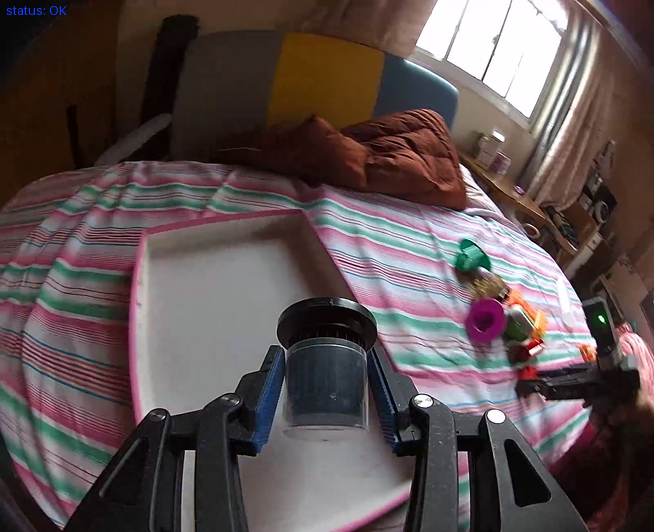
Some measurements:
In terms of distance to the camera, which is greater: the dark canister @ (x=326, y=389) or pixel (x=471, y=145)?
pixel (x=471, y=145)
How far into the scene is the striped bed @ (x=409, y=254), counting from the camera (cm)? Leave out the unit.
34
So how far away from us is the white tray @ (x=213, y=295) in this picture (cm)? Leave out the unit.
22
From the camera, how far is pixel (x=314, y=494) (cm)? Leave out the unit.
13
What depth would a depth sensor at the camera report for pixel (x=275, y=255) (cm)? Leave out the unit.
27
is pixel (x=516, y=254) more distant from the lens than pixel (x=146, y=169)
yes
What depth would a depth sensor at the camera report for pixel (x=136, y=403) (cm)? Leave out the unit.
12
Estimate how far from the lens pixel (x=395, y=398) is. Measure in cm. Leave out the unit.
8
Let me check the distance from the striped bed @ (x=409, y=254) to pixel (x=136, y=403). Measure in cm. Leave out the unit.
35
